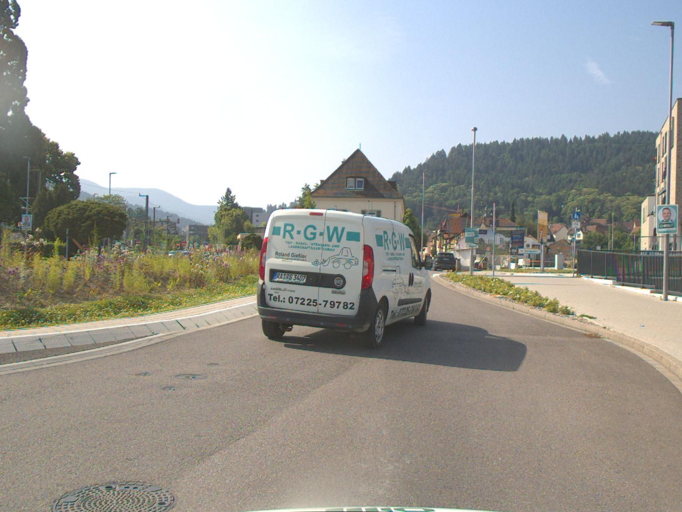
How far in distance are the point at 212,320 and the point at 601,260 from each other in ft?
76.0

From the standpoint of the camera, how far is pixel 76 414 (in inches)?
234

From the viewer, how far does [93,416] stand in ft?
19.5

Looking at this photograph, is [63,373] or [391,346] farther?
[391,346]

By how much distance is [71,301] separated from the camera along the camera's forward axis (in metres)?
13.2

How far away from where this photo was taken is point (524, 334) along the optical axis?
39.1 ft

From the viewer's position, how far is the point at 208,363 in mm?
8334

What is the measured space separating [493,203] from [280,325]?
21.7 metres

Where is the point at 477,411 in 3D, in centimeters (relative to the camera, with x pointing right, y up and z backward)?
(127, -138, -642)

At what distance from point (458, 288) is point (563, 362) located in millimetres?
14259

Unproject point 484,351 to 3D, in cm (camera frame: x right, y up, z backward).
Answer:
(206, -130, -984)

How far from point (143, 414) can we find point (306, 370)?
2.39 m

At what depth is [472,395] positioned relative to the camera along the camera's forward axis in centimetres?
708

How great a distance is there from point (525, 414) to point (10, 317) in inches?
339

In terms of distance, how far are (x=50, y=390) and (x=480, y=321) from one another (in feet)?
28.6

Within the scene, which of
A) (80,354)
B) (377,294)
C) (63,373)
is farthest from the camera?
(377,294)

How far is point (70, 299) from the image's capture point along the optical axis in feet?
43.8

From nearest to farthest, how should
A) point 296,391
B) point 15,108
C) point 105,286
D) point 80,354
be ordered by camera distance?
point 296,391 → point 80,354 → point 105,286 → point 15,108

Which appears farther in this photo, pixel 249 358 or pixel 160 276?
pixel 160 276

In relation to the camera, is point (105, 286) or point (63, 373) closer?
point (63, 373)

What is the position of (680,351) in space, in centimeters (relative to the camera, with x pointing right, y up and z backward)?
(478, -128, -967)

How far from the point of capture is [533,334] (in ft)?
39.3

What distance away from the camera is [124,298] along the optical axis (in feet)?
46.1
